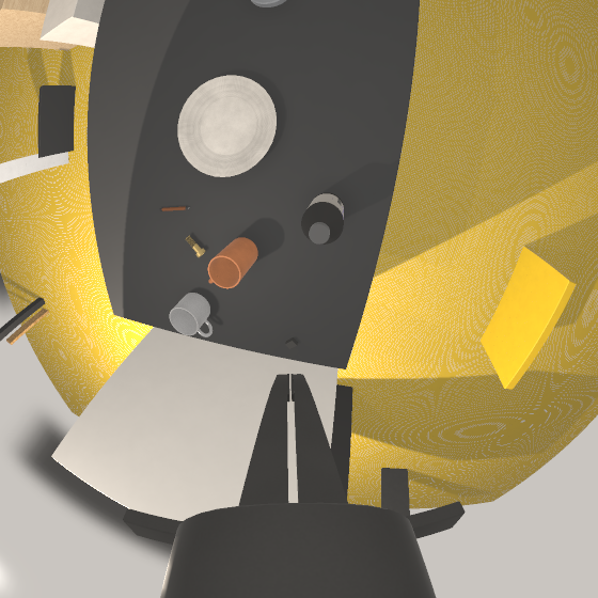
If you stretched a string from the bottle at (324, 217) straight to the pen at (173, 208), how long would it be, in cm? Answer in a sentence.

From the bottle at (324, 217) to the pen at (173, 208) it is 39.5cm.

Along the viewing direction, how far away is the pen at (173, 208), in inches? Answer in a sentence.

From where the picture was taken, the pen at (173, 208) is about 22.8in away.

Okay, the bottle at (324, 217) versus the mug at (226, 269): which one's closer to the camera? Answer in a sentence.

In the depth comparison of the bottle at (324, 217) and the mug at (226, 269), the closer one is the bottle.

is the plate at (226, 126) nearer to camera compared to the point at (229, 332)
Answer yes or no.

Yes.

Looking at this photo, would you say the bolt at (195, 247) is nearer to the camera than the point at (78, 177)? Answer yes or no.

Yes.

